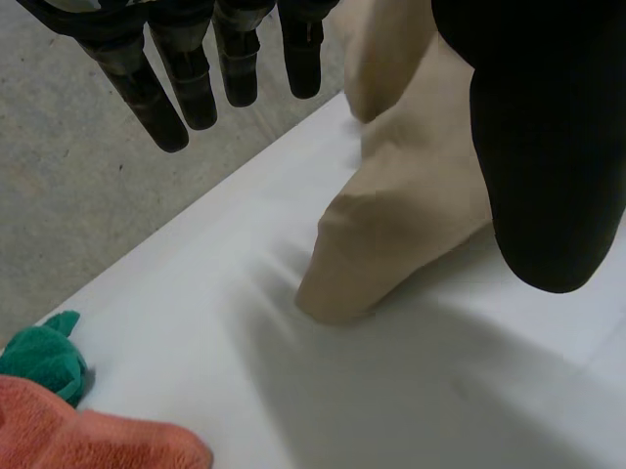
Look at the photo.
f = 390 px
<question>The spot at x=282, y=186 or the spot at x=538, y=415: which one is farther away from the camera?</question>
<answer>The spot at x=282, y=186.</answer>
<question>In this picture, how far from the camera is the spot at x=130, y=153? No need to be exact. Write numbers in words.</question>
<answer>Fifty-three centimetres.</answer>
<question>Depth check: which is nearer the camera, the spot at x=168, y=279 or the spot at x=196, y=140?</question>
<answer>The spot at x=168, y=279.</answer>
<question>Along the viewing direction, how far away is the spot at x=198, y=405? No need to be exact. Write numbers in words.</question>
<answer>Nineteen centimetres.</answer>
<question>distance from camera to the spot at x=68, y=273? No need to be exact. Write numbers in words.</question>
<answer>Fifty-three centimetres.</answer>
